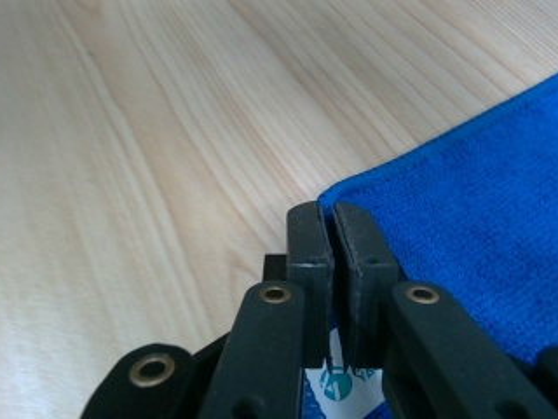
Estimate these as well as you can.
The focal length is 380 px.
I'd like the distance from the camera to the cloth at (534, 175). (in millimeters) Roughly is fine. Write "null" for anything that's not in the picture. Roughly 124mm
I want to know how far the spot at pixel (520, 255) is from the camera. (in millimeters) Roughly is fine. Roughly 112mm
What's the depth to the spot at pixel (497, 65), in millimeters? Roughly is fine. Roughly 151mm
